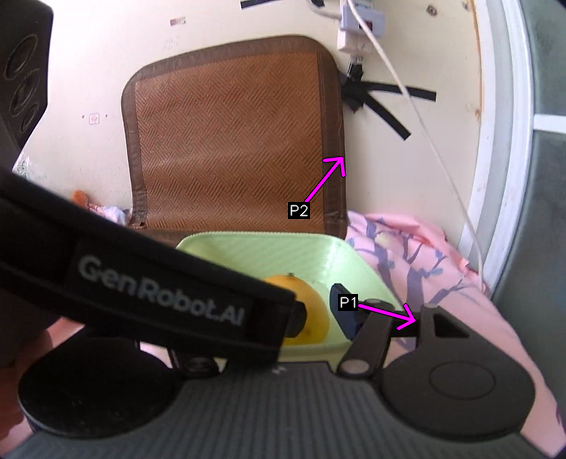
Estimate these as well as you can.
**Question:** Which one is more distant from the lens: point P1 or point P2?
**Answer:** Point P2, by depth.

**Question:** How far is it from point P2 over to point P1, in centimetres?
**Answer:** Just about 34 centimeters.

